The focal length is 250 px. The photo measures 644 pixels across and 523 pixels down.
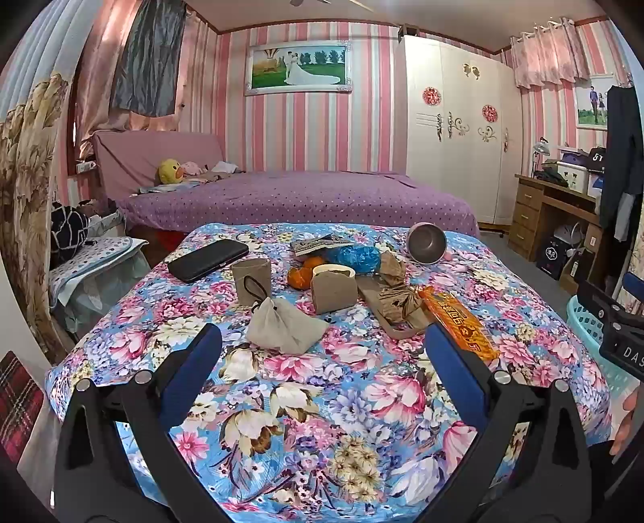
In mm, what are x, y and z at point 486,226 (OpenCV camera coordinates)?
(1926, -345, 2440)

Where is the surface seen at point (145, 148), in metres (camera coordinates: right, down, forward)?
(-1.393, -0.855, 1.468)

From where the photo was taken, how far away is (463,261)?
17.45 inches

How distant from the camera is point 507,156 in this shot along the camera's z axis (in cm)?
211.5

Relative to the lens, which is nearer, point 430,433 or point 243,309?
point 430,433

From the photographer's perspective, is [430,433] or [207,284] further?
[207,284]

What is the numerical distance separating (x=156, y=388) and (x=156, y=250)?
148.0 centimetres

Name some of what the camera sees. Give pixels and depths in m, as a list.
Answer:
- blue plastic bag (354, 258): 0.380 m
- black phone (207, 260): 0.412 m
- tipped steel mug (427, 243): 0.466 m
- paper cup (252, 282): 0.310 m
- grey pouch (282, 328): 0.246 m

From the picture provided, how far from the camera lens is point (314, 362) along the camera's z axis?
0.219m

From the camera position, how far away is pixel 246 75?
2.442 m

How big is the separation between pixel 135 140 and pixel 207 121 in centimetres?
151.1

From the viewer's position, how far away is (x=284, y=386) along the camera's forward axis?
0.203 m

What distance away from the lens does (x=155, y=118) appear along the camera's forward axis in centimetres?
148.1

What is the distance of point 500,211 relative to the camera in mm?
2360

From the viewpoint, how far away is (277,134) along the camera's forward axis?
2.778m

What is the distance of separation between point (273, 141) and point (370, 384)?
3.093m

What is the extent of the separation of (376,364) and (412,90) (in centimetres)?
264.4

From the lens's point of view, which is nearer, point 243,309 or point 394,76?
point 243,309
